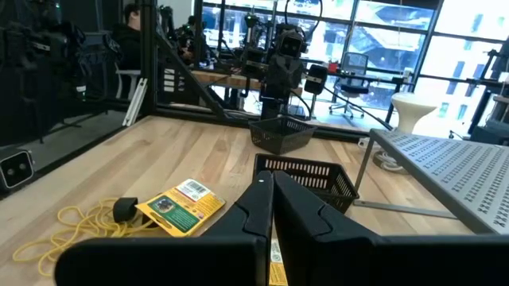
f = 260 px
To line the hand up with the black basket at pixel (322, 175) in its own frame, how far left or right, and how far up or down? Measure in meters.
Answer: Move 0.114 m right and 0.166 m down.
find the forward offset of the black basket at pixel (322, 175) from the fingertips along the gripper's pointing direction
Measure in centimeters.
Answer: Still 32.2 cm.
